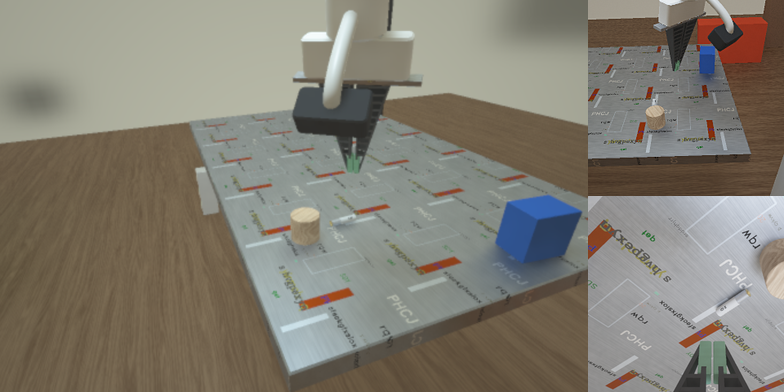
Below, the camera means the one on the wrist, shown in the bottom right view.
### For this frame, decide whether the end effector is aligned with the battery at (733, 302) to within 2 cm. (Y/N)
N

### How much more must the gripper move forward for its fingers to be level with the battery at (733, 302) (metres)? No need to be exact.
0.12 m

